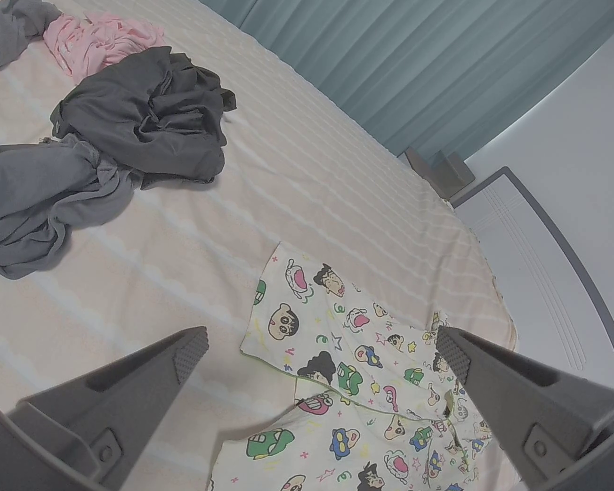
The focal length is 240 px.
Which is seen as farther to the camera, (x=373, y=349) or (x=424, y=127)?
(x=424, y=127)

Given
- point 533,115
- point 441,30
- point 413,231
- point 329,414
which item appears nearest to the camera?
point 329,414

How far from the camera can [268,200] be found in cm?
41.4

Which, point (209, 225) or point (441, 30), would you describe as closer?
point (209, 225)

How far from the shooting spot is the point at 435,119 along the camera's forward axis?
4.283 ft

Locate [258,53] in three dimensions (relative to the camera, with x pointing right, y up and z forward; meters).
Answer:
(-0.203, 0.744, 0.769)

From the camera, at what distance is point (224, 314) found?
27.4 cm

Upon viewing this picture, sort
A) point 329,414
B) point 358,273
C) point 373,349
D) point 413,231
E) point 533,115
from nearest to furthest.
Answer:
point 329,414, point 373,349, point 358,273, point 413,231, point 533,115

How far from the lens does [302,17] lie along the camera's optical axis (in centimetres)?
93.7

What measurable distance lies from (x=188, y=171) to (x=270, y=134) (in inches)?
12.07

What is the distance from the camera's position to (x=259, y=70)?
0.690m

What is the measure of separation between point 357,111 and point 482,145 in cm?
93.5

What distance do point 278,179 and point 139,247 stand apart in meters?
0.288

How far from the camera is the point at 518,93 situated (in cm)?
103.9

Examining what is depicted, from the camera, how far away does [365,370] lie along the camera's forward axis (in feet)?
1.161

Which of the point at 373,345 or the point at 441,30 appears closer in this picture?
the point at 373,345

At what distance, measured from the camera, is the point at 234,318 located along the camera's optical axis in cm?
27.9

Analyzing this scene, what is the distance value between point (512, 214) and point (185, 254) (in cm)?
141.0

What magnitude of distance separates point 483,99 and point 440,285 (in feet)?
4.416

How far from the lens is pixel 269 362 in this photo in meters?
0.277

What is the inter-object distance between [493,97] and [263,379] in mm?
1837

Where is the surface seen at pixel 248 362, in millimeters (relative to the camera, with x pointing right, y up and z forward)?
(-66, -133, 264)

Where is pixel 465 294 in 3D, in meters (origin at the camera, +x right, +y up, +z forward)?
(0.483, -0.164, 0.664)
